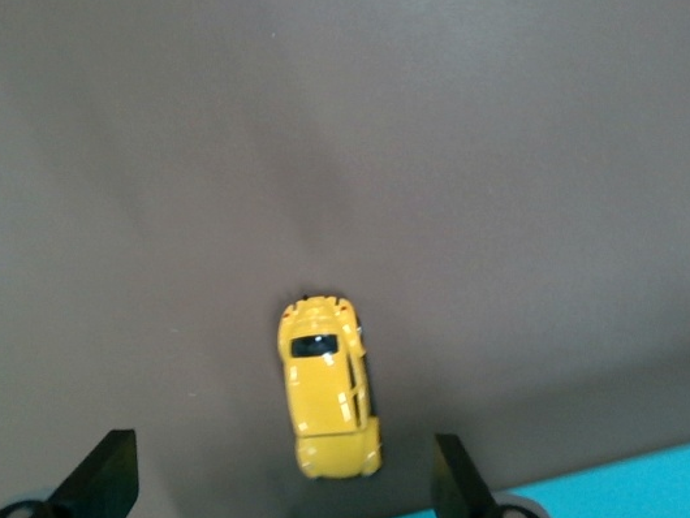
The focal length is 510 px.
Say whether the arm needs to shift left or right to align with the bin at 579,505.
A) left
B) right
B

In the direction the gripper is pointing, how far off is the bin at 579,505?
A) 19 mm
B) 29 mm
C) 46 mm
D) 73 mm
D

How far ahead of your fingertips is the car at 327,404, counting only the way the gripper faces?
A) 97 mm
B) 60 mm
A

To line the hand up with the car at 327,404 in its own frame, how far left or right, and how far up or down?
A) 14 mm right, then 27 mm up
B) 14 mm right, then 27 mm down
B

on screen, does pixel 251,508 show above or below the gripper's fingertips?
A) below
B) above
A

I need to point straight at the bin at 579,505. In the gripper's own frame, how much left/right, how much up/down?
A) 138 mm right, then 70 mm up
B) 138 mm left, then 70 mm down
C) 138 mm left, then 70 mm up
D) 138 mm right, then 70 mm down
D

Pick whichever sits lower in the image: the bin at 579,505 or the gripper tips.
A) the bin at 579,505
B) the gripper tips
A

